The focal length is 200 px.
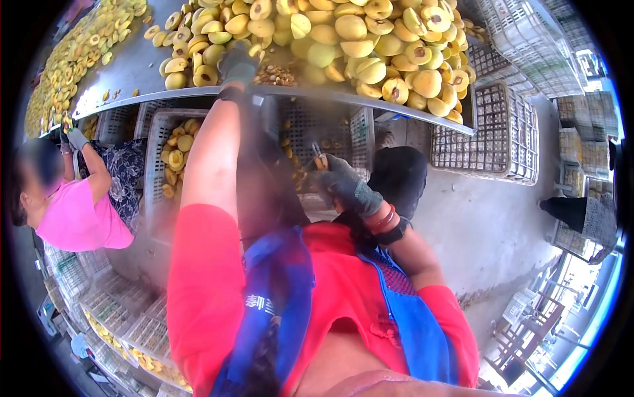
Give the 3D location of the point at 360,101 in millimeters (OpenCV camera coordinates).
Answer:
(94, -209, 438)

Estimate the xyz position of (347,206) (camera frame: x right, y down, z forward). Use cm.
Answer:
(5.1, 3.0, 38.0)

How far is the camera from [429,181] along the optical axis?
1.00m

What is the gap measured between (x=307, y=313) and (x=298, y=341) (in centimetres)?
3.6

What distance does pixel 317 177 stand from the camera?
365 mm

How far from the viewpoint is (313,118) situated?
2.859 ft

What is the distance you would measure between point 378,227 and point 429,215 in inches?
33.03

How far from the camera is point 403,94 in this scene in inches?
17.59

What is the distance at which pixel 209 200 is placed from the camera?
0.24 meters

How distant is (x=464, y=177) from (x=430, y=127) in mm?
366

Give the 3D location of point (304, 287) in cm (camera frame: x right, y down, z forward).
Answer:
(-1.8, 11.3, 21.8)

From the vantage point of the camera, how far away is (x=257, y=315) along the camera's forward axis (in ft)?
0.56

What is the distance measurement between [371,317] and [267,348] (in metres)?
0.13

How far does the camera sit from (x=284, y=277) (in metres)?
0.23

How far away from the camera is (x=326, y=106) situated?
863mm

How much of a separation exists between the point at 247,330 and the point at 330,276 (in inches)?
6.06

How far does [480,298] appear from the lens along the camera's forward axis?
111.5 cm
